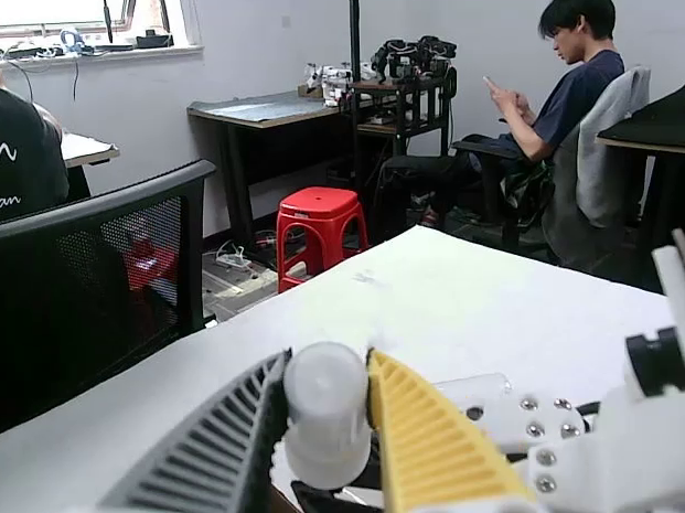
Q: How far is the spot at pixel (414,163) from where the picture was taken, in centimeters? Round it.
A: roughly 186 centimeters
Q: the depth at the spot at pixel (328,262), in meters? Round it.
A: roughly 1.84 meters
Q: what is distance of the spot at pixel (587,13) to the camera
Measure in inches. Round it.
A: roughly 63 inches
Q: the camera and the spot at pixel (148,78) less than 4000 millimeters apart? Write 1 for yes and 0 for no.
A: 1
